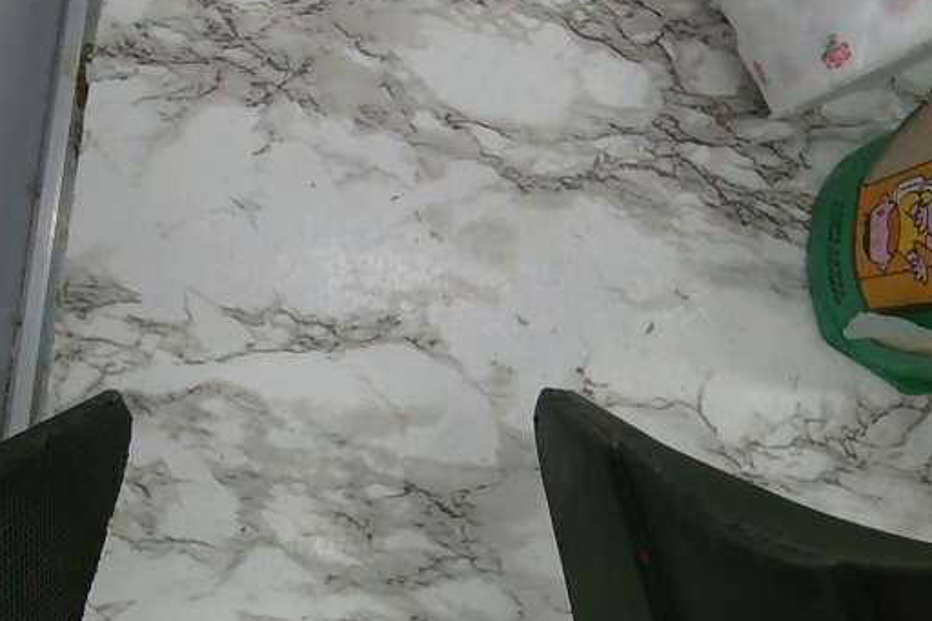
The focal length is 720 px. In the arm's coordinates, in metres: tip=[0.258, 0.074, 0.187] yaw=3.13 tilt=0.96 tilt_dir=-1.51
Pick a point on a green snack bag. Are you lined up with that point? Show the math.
Green snack bag: at (876, 226)
Where the gripper would land, going straight down: (387, 391)
Offset right in the picture ≈ 0.181 m
Offset up in the picture ≈ 0.059 m
Picture right, in the arm's axes = (cos(yaw), sin(yaw)) = (cos(3.13), sin(3.13)) = (-1.000, 0.012)
Picture up, in the arm's axes = (-sin(yaw), cos(yaw)) = (-0.012, -1.000)
Move = offset right * picture right + offset up * picture up = 0.181 * (-1.000, 0.012) + 0.059 * (-0.012, -1.000) = (-0.182, -0.057) m
Goal = tip + move = (0.258, 0.074) + (-0.182, -0.057) = (0.076, 0.017) m
Length of the move = sqrt((-0.182)^2 + (-0.057)^2) = 0.191 m
Lined up (within 0.02 m)? 0.191 >= 0.02, so no
